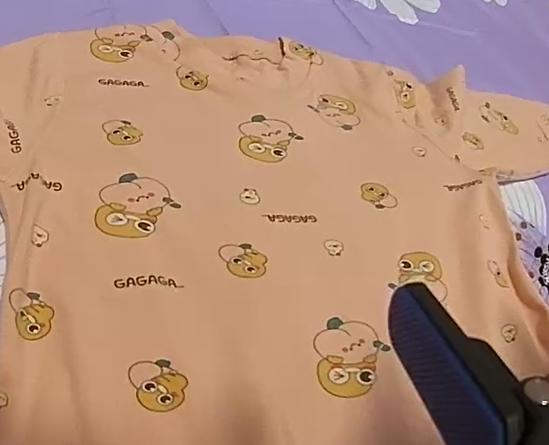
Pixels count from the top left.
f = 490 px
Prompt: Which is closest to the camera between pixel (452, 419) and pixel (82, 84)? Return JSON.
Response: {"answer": "pixel (452, 419)"}

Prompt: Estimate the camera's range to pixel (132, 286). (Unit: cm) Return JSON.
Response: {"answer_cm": 23.2}

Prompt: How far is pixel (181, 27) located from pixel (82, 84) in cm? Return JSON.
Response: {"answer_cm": 11.4}

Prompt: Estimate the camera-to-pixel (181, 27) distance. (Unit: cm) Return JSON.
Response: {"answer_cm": 38.2}

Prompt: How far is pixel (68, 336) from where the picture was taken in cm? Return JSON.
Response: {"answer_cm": 20.5}

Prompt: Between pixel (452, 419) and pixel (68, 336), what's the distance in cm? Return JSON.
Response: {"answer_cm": 17.3}

